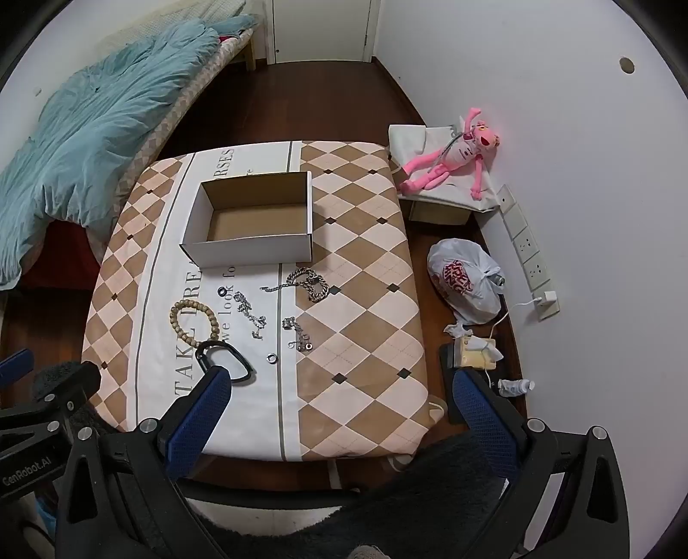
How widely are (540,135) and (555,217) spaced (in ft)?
0.785

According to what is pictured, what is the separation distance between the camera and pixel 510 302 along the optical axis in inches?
29.70

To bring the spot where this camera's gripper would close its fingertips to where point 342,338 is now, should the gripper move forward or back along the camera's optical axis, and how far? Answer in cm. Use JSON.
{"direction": "forward", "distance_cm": 21.1}

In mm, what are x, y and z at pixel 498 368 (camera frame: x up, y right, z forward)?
(-246, 510, 732)

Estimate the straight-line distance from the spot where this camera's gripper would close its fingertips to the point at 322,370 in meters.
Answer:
0.205

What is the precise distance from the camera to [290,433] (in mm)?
288

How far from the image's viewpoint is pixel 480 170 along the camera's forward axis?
29.52 inches

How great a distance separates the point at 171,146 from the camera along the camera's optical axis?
3.662 feet

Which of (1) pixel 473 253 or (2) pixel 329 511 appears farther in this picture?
(1) pixel 473 253

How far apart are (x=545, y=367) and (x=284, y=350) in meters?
0.728

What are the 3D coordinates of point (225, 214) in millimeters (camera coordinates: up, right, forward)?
(131, -196, 402)

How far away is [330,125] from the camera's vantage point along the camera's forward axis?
1221mm

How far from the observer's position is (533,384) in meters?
0.584

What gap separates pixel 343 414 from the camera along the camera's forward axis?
30.3cm

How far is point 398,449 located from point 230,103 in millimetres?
1948

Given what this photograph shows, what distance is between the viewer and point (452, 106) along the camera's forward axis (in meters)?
0.869

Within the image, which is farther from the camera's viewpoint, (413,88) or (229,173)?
(413,88)

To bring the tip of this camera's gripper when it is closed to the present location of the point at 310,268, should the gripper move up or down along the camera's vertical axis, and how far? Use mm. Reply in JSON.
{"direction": "up", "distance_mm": 71}

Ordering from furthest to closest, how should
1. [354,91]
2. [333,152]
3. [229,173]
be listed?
1. [354,91]
2. [333,152]
3. [229,173]

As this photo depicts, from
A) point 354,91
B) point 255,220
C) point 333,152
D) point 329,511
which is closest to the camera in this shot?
point 329,511

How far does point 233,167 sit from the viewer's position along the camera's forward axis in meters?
0.454

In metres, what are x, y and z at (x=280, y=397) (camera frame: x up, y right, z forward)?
(-0.130, -0.077, 0.305)

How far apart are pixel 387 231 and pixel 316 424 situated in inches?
11.85

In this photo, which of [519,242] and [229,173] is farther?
[519,242]

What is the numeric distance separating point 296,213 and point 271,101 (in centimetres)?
146.4

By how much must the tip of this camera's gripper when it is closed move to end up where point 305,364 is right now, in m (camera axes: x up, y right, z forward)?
(-0.054, -0.047, 0.195)

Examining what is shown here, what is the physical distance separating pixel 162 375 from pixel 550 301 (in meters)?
0.851
